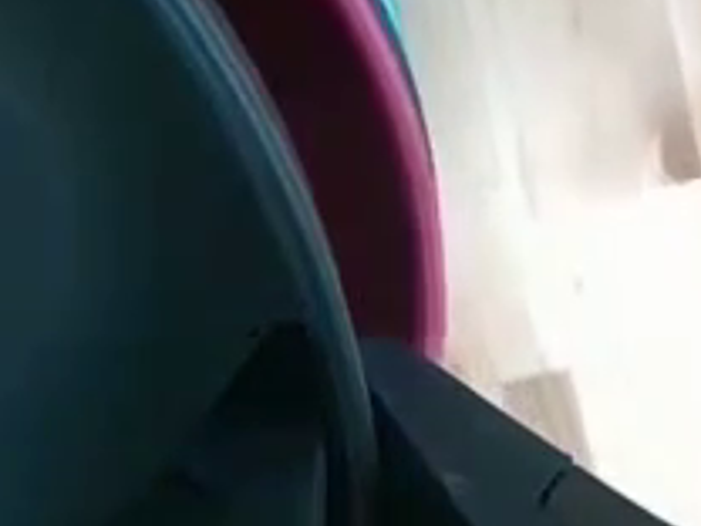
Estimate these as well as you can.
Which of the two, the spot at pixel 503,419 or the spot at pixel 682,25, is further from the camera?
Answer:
spot at pixel 682,25
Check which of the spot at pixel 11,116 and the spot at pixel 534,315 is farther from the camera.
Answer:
spot at pixel 534,315
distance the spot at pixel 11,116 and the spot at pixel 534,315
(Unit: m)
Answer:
0.204
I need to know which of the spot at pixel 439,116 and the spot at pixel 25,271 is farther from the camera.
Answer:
spot at pixel 439,116
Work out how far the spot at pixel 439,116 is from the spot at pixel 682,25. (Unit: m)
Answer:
0.063
